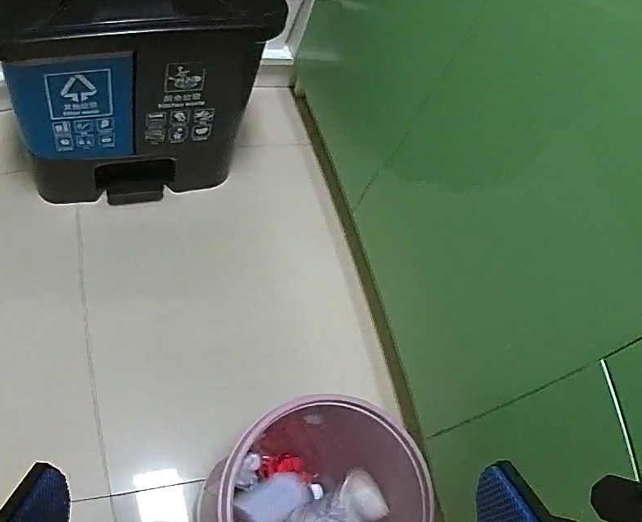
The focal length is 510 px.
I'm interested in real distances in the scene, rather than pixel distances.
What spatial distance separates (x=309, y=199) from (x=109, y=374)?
47.7 centimetres

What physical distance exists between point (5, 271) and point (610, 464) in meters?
0.860

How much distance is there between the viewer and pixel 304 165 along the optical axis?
0.979m

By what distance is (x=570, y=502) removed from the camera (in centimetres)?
43.2

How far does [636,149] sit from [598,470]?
11.51 inches

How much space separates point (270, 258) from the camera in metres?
0.850

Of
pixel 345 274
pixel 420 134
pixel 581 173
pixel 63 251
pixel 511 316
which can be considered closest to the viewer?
pixel 581 173

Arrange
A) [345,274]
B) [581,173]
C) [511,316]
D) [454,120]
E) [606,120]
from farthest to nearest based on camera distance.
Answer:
[345,274] → [454,120] → [511,316] → [581,173] → [606,120]

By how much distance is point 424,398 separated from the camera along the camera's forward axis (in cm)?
70.0

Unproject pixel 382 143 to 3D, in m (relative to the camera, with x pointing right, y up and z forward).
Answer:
(0.093, 0.178, 0.745)

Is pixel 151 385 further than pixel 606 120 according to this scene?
Yes

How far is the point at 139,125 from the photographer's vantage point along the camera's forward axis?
0.694m

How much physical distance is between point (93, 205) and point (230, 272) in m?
0.271

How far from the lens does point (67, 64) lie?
1.797 feet

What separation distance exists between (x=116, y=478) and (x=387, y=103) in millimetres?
655

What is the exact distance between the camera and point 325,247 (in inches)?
35.18

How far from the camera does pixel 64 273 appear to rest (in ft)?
2.398

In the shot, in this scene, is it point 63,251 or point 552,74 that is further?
point 63,251

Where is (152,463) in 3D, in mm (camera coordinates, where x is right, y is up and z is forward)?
(-232, -276, 629)

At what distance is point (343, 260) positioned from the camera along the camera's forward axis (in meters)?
0.890

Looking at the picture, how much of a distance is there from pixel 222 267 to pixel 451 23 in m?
0.514

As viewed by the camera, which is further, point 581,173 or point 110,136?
point 110,136

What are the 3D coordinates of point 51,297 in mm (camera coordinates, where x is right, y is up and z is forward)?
(-418, -48, 704)
